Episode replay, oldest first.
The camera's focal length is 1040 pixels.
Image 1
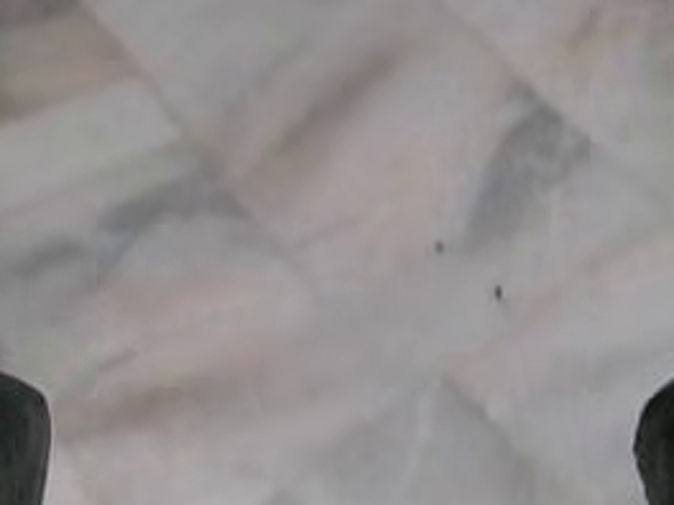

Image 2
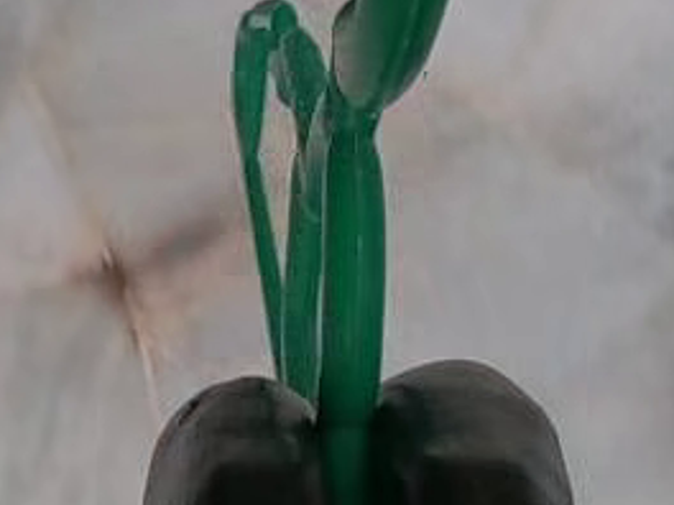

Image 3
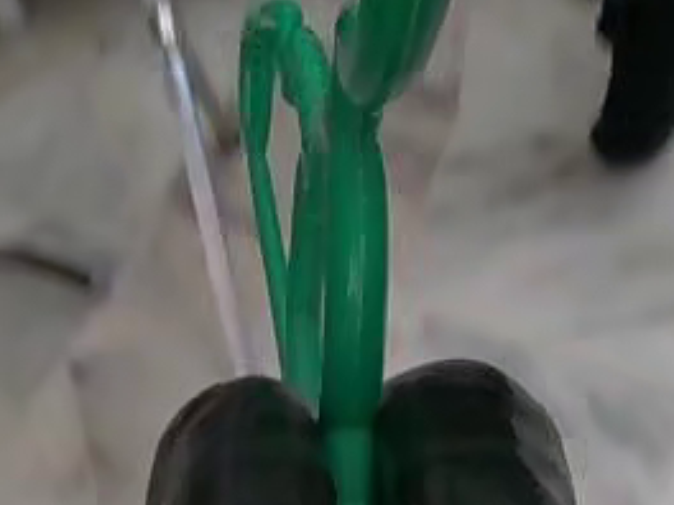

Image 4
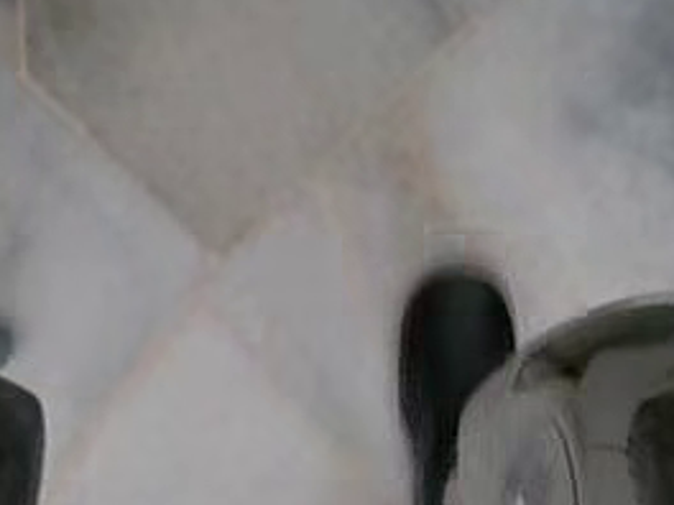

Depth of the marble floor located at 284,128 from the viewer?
62.5 cm
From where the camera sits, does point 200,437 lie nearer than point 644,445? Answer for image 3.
Yep
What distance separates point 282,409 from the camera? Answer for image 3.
8.0 cm
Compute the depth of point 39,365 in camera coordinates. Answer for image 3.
103.7 cm
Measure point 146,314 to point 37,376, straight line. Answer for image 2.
7.9 cm
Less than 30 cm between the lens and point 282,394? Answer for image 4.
Nope
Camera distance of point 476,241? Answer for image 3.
110.9 cm
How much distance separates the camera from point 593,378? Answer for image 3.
96.4 cm
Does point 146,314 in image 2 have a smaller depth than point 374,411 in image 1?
Yep
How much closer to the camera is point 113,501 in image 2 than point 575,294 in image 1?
33.3 cm
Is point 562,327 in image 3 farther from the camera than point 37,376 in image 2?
Yep
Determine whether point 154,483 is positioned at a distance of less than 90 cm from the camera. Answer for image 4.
Yep
